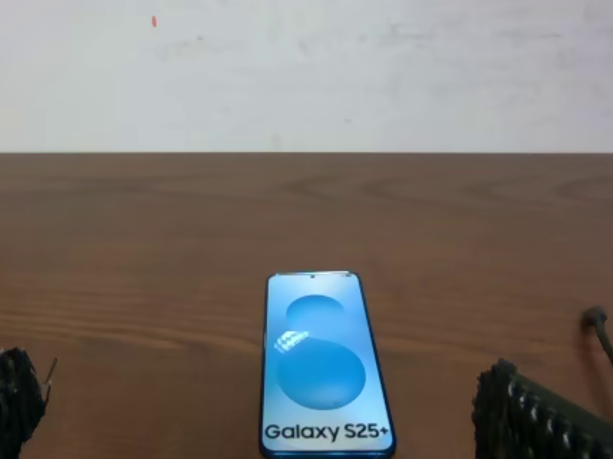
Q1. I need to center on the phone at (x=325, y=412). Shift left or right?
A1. To bring the tool in line with the phone at (x=325, y=412), nudge it right.

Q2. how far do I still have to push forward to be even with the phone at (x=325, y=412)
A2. In the pointing direction, the distance still to close between the jaws and the phone at (x=325, y=412) is 12.3 cm.

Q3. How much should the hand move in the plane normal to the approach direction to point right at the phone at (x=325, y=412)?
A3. The in-plane displacement from the gripper axis to the phone at (x=325, y=412) amounts to 4.0 cm right and 14.0 cm down.

